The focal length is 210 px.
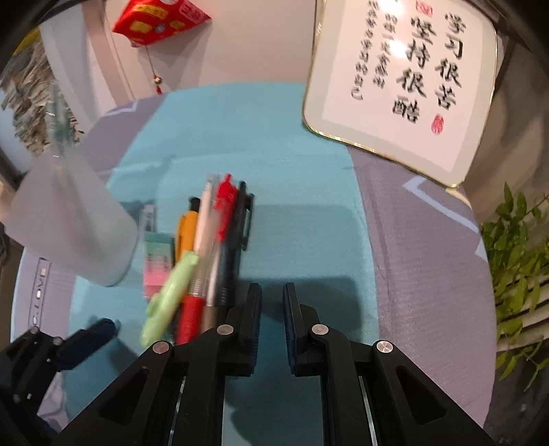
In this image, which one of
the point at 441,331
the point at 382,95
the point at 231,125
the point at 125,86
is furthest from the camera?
the point at 125,86

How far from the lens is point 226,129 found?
0.205 m

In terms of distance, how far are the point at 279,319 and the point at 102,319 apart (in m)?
0.122

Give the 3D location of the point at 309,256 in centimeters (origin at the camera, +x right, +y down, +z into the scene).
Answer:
(2.5, 1.5, 14.1)

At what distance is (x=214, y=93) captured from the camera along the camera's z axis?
253mm

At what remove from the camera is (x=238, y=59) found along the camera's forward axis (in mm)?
375

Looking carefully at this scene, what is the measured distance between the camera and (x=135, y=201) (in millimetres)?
165

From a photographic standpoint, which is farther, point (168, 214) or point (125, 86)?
point (125, 86)

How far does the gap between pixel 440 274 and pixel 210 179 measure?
209 millimetres

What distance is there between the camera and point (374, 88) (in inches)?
5.79

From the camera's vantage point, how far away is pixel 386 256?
0.140 m

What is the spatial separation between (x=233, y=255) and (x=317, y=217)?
0.067 m

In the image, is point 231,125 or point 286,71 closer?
point 231,125

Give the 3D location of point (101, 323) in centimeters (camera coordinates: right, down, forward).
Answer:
(-11.4, 5.9, 9.7)

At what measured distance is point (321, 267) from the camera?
13.7 cm

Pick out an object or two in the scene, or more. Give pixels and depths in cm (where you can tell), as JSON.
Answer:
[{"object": "pens", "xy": [219, 240], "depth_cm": 13.3}, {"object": "green plant", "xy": [515, 247]}, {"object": "cup", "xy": [69, 219]}]

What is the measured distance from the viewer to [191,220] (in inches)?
5.73

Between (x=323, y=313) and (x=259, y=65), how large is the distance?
53.4 centimetres
